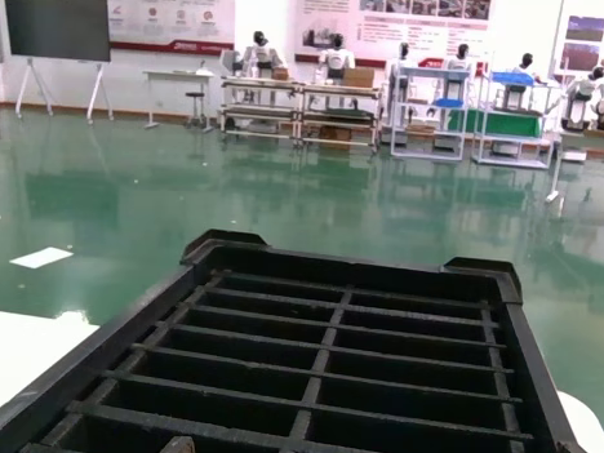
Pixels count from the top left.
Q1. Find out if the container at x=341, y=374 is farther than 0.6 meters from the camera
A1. No.

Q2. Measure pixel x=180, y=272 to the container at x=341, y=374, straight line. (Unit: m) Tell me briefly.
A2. Around 0.19 meters, point to point.

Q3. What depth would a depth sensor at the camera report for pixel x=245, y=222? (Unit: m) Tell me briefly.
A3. Somewhere near 3.62 meters.

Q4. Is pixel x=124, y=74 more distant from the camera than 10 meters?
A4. No.

